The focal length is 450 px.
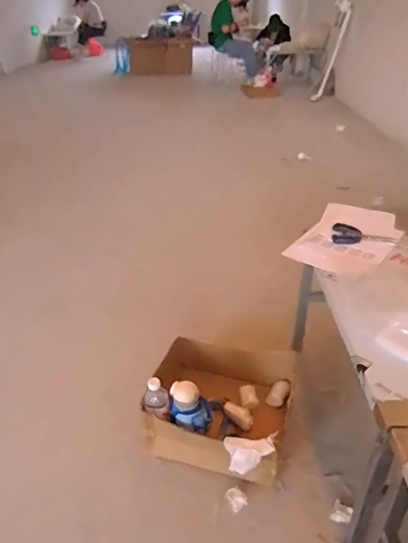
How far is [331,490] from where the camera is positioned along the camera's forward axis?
1.127 m

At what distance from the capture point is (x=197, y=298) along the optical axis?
5.901 ft

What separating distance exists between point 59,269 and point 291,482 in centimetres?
109.6

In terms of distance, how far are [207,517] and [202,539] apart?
0.051 meters

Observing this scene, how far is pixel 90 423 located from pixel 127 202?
87.0 cm

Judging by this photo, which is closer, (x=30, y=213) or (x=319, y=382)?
(x=319, y=382)

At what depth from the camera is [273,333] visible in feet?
5.674

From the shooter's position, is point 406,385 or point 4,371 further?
point 4,371

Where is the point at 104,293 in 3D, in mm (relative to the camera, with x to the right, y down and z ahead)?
(-386, 86, 1725)

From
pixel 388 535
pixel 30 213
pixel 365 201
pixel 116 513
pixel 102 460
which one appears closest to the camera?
pixel 388 535

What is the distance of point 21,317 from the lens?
1577 millimetres

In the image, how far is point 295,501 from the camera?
1.089 metres

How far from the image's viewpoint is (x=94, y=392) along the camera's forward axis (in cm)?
165.1

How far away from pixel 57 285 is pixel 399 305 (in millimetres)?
1167

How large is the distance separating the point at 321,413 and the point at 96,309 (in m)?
0.884

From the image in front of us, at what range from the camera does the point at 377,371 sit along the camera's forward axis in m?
0.889

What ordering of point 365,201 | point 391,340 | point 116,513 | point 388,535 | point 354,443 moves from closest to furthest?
point 388,535 < point 391,340 < point 116,513 < point 354,443 < point 365,201

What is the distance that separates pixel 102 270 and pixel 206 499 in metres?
0.944

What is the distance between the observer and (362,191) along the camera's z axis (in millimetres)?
2802

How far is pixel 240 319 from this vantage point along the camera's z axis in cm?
178.0

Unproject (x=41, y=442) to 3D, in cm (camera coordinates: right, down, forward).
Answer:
(-57.7, 60.9, 154.9)

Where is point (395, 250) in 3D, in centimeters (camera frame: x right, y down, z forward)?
(53.5, -5.9, 129.9)
